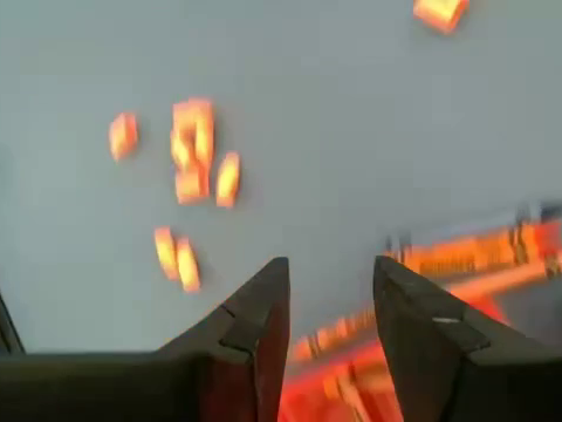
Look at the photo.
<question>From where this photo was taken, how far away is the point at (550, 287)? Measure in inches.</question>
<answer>Its depth is about 7.4in.</answer>
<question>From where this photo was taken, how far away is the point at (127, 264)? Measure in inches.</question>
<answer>Its depth is about 10.6in.</answer>
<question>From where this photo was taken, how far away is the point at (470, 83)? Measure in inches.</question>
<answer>Its depth is about 7.7in.</answer>
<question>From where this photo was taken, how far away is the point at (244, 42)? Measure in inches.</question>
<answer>Its depth is about 9.2in.</answer>
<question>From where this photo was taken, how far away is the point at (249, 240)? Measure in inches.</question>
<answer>Its depth is about 9.4in.</answer>
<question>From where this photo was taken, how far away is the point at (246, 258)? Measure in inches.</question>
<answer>Its depth is about 9.5in.</answer>
